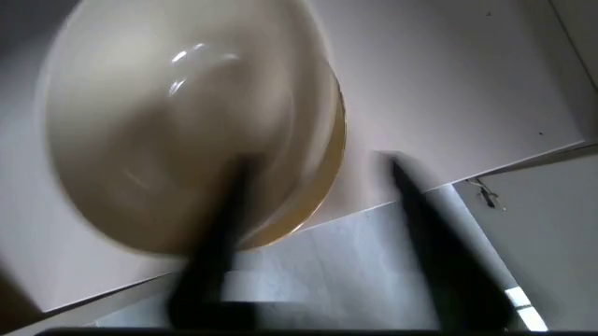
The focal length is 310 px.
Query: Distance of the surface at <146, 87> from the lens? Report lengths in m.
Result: About 0.180 m.
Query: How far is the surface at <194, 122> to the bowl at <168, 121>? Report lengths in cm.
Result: Best guess: 1.8 cm.
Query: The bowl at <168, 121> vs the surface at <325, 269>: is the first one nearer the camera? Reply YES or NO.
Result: YES.
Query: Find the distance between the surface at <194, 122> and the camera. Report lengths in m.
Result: Its depth is about 0.181 m.
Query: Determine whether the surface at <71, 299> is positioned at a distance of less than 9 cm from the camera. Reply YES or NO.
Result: NO.
